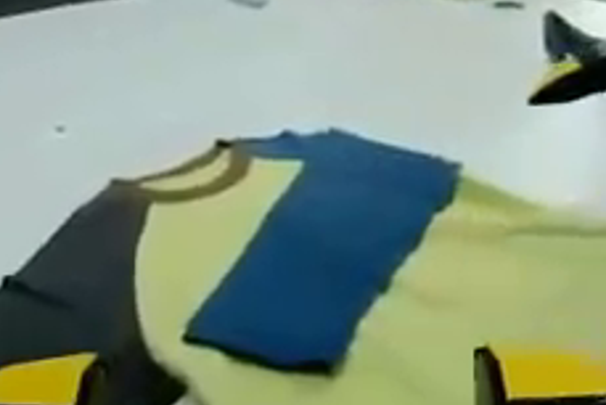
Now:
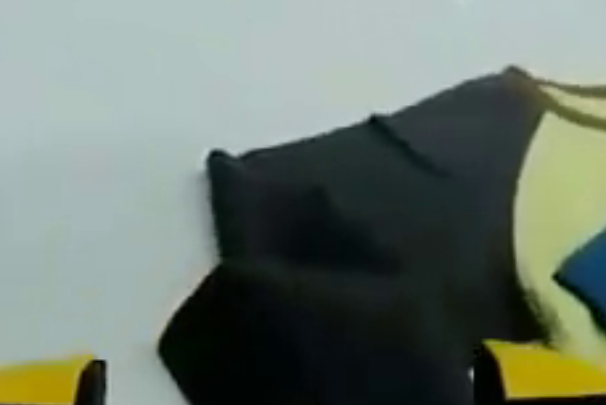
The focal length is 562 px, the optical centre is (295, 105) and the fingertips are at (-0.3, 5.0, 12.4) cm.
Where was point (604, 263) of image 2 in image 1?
[230, 306]
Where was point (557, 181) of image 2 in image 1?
[171, 259]
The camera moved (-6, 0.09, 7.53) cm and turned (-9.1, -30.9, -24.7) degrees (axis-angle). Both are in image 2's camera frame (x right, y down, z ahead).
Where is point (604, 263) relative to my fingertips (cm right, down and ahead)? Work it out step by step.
Match in image 1: (230, 306)
Lens distortion: too large to triangulate
Depth ≈ 23.8 cm
Right of the camera ≈ 15.2 cm
Down from the camera ≈ 7.8 cm
Offset = (right, down, depth) − fingertips = (15.2, 7.8, 23.8) − (-0.3, 5.0, 12.4) = (15.5, 2.8, 11.4) cm
Between the fingers? no
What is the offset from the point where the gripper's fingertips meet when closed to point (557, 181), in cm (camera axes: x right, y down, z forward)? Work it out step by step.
Match in image 1: (171, 259)
Lens distortion: too large to triangulate
Depth ≈ 29.0 cm
Right of the camera ≈ 14.8 cm
Down from the camera ≈ 4.3 cm
Offset = (right, down, depth) − fingertips = (14.8, 4.3, 29.0) − (-0.3, 5.0, 12.4) = (15.1, -0.7, 16.6) cm
Between the fingers? no
